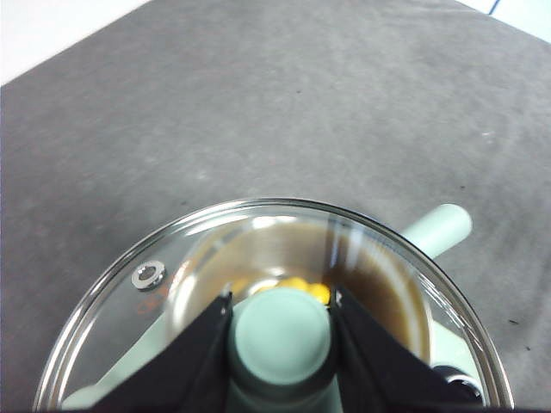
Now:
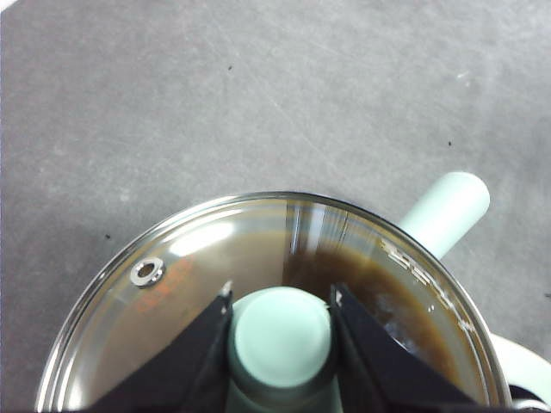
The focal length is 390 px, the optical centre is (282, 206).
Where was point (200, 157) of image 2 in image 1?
[262, 157]
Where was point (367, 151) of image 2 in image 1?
[393, 179]
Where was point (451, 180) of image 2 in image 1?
[445, 209]
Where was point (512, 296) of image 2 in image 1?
[482, 315]
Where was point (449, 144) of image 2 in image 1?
[462, 187]
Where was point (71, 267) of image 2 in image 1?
[155, 218]
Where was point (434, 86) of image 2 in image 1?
[461, 138]
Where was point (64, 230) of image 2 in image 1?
[154, 190]
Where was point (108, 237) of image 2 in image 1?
[182, 203]
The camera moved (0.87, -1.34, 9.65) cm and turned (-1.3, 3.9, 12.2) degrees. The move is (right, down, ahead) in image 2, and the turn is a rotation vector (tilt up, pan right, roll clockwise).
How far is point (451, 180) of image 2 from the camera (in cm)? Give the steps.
Same point in image 1: (445, 209)
Lens distortion: small
Corrected for the turn = (445, 209) rotated by (1.3, -3.9, -12.2) degrees = (411, 169)
Parallax in x = 411 − 451 = -40 px
Pixels from centre = 411 − 282 = 129 px
Depth = (focal length × move right − pixels from centre × move ahead) ÷ parallax = (390 × 0.87 − 129 × 9.65) ÷ (-40) = (339.3 − 1244.85) ÷ (-40) = -905.55 ÷ (-40) = 22.6 cm
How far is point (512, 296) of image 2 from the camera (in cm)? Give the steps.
Same point in image 1: (482, 315)
Lens distortion: small
Corrected for the turn = (482, 315) rotated by (1.3, -3.9, -12.2) degrees = (466, 262)
Parallax in x = 466 − 512 = -46 px
Pixels from centre = 466 − 282 = 184 px
Depth = (focal length × move right − pixels from centre × move ahead) ÷ parallax = (390 × 0.87 − 184 × 9.65) ÷ (-46) = (339.3 − 1775.6) ÷ (-46) = -1436.3 ÷ (-46) = 31.2 cm
